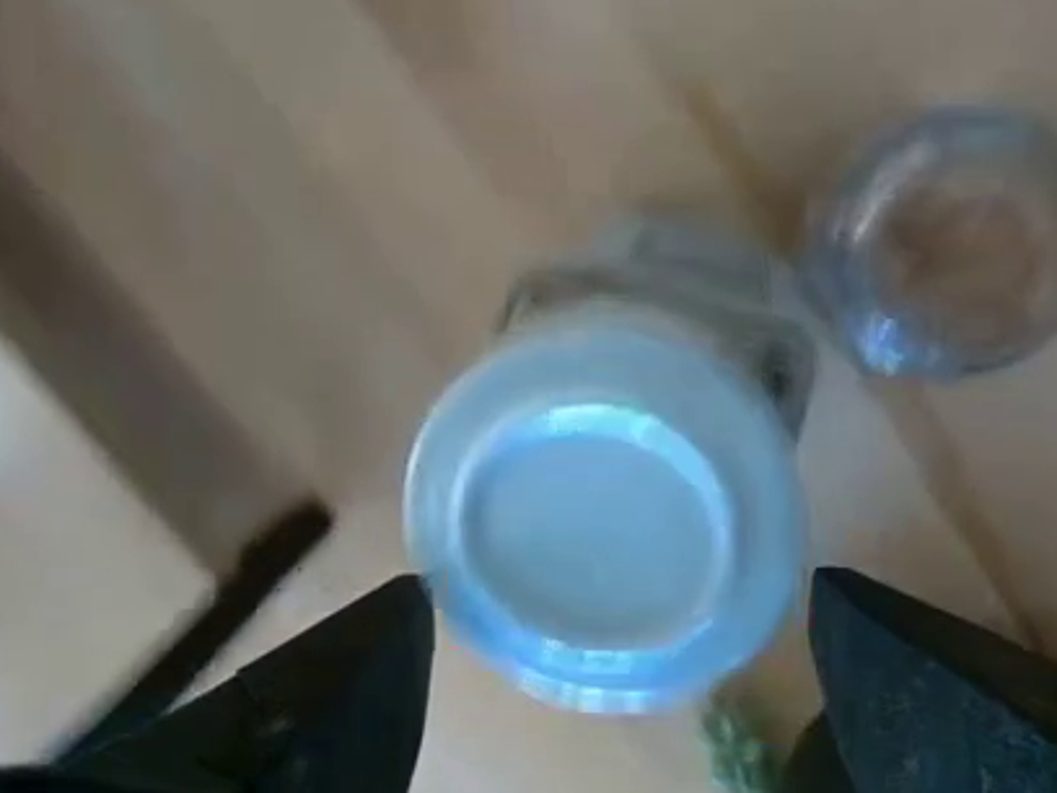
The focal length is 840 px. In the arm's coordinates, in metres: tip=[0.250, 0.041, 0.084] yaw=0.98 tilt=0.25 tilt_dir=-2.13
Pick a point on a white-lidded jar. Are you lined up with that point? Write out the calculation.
White-lidded jar: at (607, 537)
Going straight down, the gripper lands at: (629, 607)
Error right in the picture ≈ -0.001 m
Error up in the picture ≈ 0.014 m
Picture right, in the arm's axes = (cos(yaw), sin(yaw)) = (cos(0.98), sin(0.98)) = (0.557, 0.830)
Picture up, in the arm's axes = (-sin(yaw), cos(yaw)) = (-0.830, 0.557)
Move = error right * picture right + error up * picture up = -0.001 * (0.557, 0.830) + 0.014 * (-0.830, 0.557) = (-0.012, 0.007) m
Target = tip + move = (0.250, 0.041) + (-0.012, 0.007) = (0.238, 0.048) m
Distance to move = sqrt((-0.012)^2 + 0.007^2) = 0.014 m
Lined up (within 0.02 m)? 0.014 < 0.02, so yes
